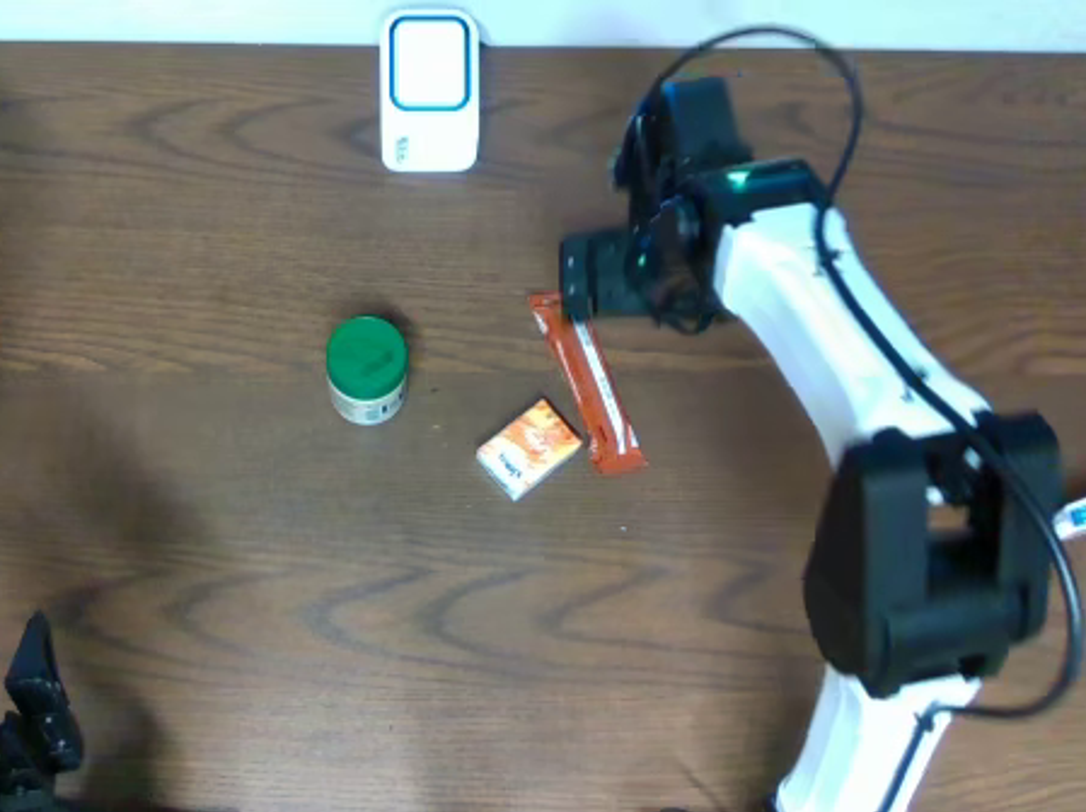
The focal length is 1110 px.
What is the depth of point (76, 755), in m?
0.580
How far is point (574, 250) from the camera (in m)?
0.836
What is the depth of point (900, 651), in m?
0.511
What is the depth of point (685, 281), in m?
0.742
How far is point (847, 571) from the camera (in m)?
0.512
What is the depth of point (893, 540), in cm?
49.0
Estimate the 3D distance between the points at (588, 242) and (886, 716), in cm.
41.5
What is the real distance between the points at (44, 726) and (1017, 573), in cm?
47.3
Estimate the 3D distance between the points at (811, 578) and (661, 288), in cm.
28.2
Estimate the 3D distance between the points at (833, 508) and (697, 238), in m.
0.207
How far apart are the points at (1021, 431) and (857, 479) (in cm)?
7.7
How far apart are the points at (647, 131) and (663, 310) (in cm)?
14.1
